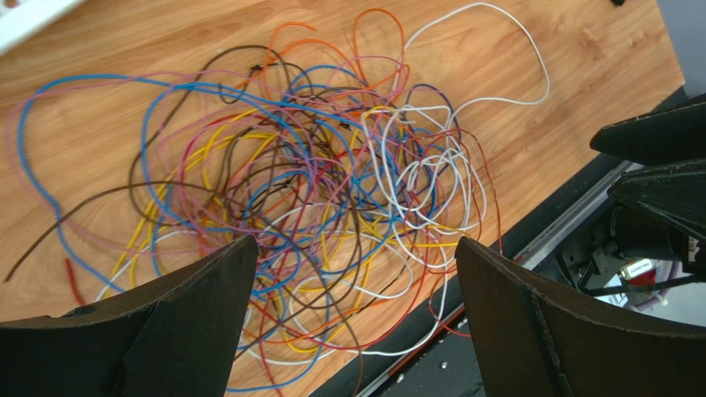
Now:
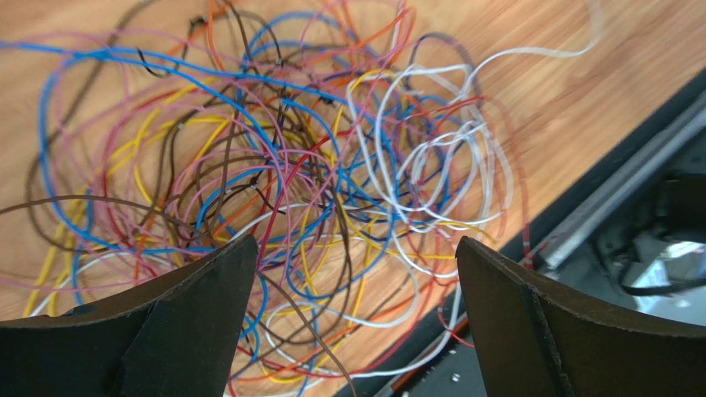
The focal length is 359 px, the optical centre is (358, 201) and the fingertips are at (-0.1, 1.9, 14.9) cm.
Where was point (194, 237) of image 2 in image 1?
[243, 220]
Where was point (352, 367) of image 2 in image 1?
[359, 344]
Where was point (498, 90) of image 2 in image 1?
[474, 128]
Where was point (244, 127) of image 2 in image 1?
[285, 141]
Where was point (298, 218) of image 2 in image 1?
[319, 215]
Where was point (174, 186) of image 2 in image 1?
[229, 183]
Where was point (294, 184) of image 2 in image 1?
[318, 187]
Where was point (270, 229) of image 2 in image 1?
[299, 220]
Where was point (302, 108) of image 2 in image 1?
[328, 130]
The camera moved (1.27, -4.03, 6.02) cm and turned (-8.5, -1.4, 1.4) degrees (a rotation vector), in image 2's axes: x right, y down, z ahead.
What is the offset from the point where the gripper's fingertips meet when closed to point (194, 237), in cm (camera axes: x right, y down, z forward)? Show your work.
Match in image 1: (243, 220)
Lens distortion: small
Corrected for the turn = (243, 220) rotated by (8.5, 1.4, -1.4) degrees = (252, 169)
Disparity in y = 169 - 237 = -68 px
Pixels from centre = 169 - 201 = -32 px
Depth = (focal length · move down - pixels from centre · move ahead) / disparity = (359 · (-4.03) - (-32) · 6.02) / (-68) = (-1446.77 - (-192.64)) / (-68) = -1254.13 / (-68) = 18.4 cm
Right of the camera = (x - centre x) · depth / focal length = (194 - 358) · 18.4 / 359 = -8.4 cm
Down from the camera = (y - centre y) · depth / focal length = (237 - 201) · 18.4 / 359 = 1.8 cm
Offset = (right, down, depth) - fingertips = (-8.4, 1.8, 18.4) - (-0.1, 1.9, 14.9) = (-8.3, -0.1, 3.5) cm
Is that point where the fingertips would close? no
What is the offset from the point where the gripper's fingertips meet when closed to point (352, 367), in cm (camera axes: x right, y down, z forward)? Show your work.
Match in image 1: (359, 344)
Lens distortion: small
Corrected for the turn = (359, 344) rotated by (8.5, 1.4, -1.4) degrees = (370, 285)
Disparity in y = 285 - 367 = -82 px
Pixels from centre = 285 - 201 = 84 px
Depth = (focal length · move down - pixels from centre · move ahead) / disparity = (359 · (-4.03) - 84 · 6.02) / (-82) = (-1446.77 - 505.68) / (-82) = -1952.45 / (-82) = 23.8 cm
Right of the camera = (x - centre x) · depth / focal length = (352 - 358) · 23.8 / 359 = -0.4 cm
Down from the camera = (y - centre y) · depth / focal length = (367 - 201) · 23.8 / 359 = 11.0 cm
Offset = (right, down, depth) - fingertips = (-0.4, 11.0, 23.8) - (-0.1, 1.9, 14.9) = (-0.3, 9.1, 8.9) cm
Is that point where the fingertips would close? no
